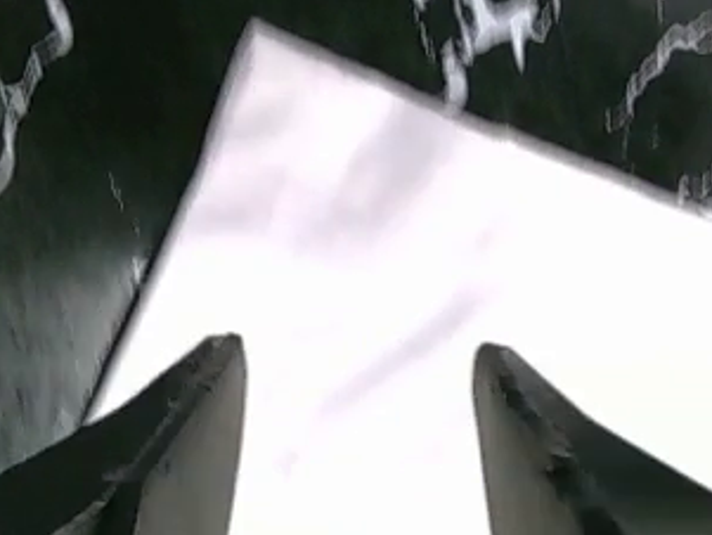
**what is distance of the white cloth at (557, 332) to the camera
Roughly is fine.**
~9 inches

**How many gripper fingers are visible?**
There are two gripper fingers visible.

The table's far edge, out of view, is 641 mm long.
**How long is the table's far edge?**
641 mm

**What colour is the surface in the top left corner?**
It is black with pale veins.

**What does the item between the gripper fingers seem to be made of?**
Fabric, by the look of it

